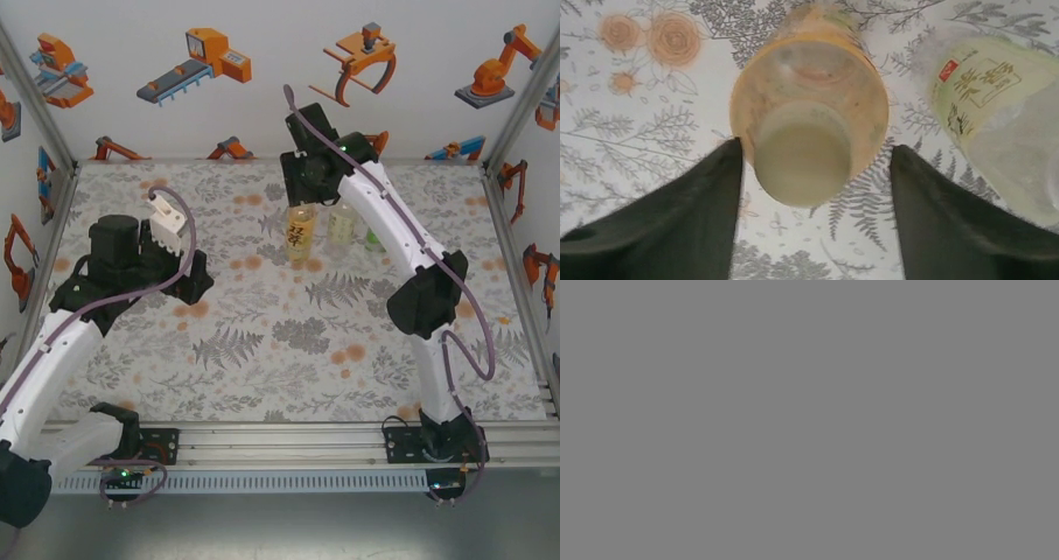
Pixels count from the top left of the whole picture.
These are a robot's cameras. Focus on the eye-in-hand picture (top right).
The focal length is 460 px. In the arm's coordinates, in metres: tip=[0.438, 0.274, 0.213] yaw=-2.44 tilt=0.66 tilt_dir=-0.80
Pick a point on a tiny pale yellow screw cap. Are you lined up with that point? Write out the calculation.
Tiny pale yellow screw cap: pixel (805, 154)
Going straight down, the gripper lands at: (816, 150)
Gap right in the picture ≈ -0.002 m
Gap up in the picture ≈ 0.003 m
Picture right, in the arm's axes = (cos(yaw), sin(yaw)) = (cos(-2.44), sin(-2.44)) = (-0.764, -0.645)
Picture up, in the arm's axes = (-sin(yaw), cos(yaw)) = (0.645, -0.764)
Move = gap right × picture right + gap up × picture up = -0.002 × (-0.764, -0.645) + 0.003 × (0.645, -0.764) = (0.003, -0.001) m
New position = tip + move = (0.438, 0.274) + (0.003, -0.001) = (0.441, 0.273) m
Length of the move = √(0.003² + (-0.001)²) = 0.003 m
Lined up (within 0.02 m)? 0.003 < 0.02, so yes
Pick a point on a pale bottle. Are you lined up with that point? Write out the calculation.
Pale bottle: pixel (995, 106)
Going straight down, the gripper lands at: (816, 150)
Gap right in the picture ≈ 0.068 m
Gap up in the picture ≈ 0.006 m
Picture right, in the arm's axes = (cos(yaw), sin(yaw)) = (cos(-2.44), sin(-2.44)) = (-0.764, -0.645)
Picture up, in the arm's axes = (-sin(yaw), cos(yaw)) = (0.645, -0.764)
Move = gap right × picture right + gap up × picture up = 0.068 × (-0.764, -0.645) + 0.006 × (0.645, -0.764) = (-0.048, -0.048) m
New position = tip + move = (0.438, 0.274) + (-0.048, -0.048) = (0.390, 0.226) m
Length of the move = √((-0.048)² + (-0.048)²) = 0.068 m
Lined up (within 0.02 m)? 0.068 ≥ 0.02, so no
